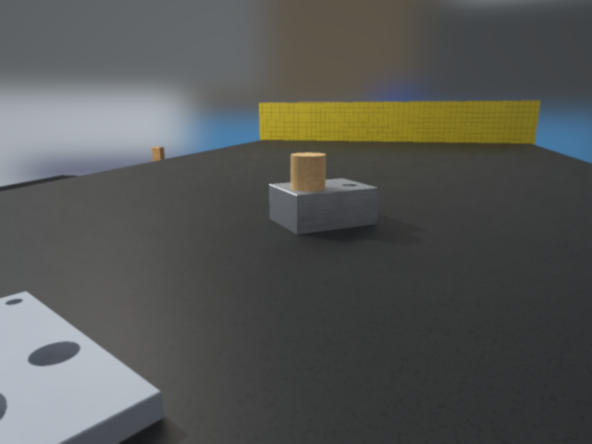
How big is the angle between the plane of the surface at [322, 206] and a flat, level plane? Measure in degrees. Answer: 90°
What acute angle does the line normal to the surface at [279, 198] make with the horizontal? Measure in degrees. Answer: 0°
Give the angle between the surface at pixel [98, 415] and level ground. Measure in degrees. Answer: 0°
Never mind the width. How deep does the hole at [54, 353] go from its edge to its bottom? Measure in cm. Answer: 0.6 cm
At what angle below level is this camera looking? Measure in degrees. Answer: 14°
